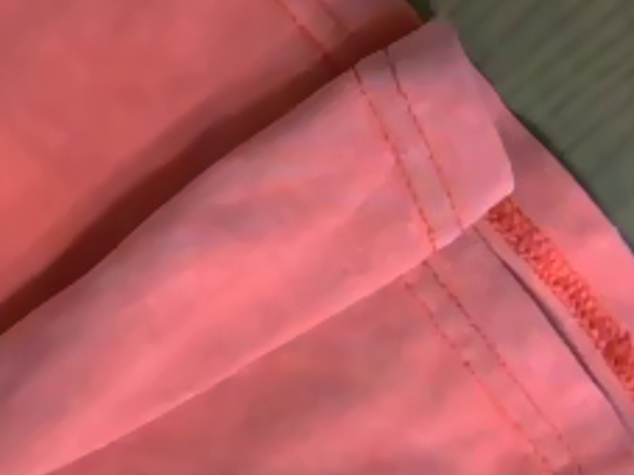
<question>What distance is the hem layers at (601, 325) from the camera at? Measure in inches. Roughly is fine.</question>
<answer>The depth is 8 inches.</answer>
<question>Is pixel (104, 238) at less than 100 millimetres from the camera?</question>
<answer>no</answer>
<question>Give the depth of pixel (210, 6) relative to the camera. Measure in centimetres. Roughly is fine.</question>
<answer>Around 19 centimetres.</answer>
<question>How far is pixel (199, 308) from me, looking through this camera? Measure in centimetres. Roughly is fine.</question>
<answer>I'd say 20 centimetres.</answer>
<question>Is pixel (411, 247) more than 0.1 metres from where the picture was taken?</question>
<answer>yes</answer>
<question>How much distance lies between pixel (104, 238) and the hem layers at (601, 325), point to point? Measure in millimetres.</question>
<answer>~110 millimetres</answer>
